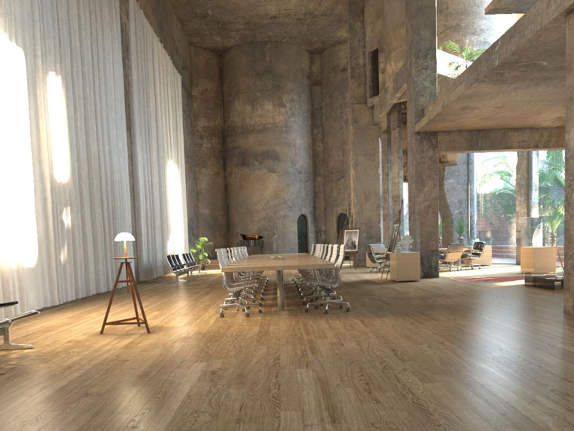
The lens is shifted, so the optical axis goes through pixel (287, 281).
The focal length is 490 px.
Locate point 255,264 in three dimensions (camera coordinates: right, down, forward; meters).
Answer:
(-0.49, -0.27, 7.58)

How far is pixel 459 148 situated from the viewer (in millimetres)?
12966

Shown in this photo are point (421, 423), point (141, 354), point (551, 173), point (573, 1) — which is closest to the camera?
point (421, 423)

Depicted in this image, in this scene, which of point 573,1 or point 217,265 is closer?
point 573,1

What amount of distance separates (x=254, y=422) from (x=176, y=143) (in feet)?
63.0

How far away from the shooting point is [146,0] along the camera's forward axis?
17.2 metres

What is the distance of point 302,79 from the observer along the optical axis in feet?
87.5

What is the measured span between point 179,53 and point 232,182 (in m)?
6.99

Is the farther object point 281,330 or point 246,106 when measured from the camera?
point 246,106

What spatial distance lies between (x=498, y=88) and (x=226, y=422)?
8.96m

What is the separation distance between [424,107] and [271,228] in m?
14.3

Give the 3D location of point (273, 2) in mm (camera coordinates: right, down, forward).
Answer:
(-576, -12220, 21551)

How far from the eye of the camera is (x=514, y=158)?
150 feet

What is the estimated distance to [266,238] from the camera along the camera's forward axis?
86.8ft

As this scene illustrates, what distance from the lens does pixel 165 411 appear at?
10.7 feet

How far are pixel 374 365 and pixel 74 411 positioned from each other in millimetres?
2386

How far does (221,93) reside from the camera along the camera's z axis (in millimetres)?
27498

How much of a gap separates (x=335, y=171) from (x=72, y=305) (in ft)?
65.0

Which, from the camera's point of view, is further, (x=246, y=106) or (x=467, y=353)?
(x=246, y=106)

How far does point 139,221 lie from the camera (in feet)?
49.0

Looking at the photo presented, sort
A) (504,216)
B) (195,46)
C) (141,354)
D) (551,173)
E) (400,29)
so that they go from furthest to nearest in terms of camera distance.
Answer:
(504,216) → (551,173) → (195,46) → (400,29) → (141,354)

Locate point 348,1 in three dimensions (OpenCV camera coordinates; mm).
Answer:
(2441, -11051, 19411)

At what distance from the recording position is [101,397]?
11.8ft
